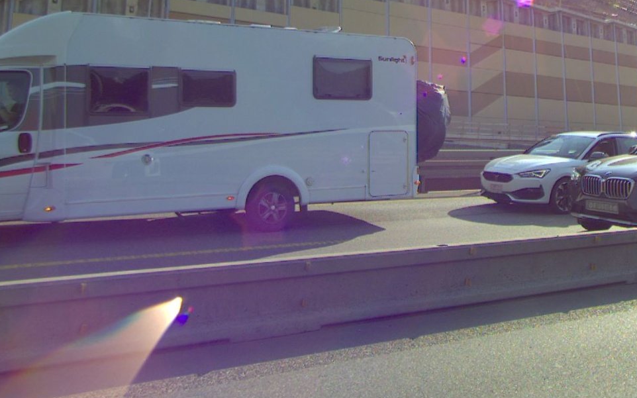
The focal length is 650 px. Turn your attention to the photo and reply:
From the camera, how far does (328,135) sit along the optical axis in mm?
9354

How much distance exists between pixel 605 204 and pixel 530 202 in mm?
3394

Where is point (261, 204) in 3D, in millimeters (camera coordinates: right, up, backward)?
(-753, -53, -9036)

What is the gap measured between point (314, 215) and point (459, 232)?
7.70ft

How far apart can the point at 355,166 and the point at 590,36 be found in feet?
240

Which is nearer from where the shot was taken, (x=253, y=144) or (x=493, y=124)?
(x=253, y=144)

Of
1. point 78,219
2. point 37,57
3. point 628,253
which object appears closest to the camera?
point 628,253

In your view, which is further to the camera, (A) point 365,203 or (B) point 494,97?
(B) point 494,97

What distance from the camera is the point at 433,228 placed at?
360 inches

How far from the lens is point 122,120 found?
26.8 feet

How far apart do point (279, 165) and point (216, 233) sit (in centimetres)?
122

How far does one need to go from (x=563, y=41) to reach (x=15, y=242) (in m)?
72.6

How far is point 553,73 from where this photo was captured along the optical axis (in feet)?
229

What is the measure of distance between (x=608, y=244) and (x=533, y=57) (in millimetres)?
66693

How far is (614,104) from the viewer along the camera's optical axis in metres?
74.8

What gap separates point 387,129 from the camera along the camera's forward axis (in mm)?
9763

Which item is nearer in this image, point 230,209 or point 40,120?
point 40,120

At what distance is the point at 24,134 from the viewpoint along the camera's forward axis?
7.77 meters

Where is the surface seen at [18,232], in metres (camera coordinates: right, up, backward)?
(-3.67, -0.36, -8.53)

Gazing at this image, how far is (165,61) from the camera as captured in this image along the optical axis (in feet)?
27.2

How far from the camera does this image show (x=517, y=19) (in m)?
66.8

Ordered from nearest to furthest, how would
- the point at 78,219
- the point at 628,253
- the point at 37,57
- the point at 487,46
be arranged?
the point at 628,253 → the point at 37,57 → the point at 78,219 → the point at 487,46

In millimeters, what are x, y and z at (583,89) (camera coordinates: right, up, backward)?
(30754, 12115, -72215)
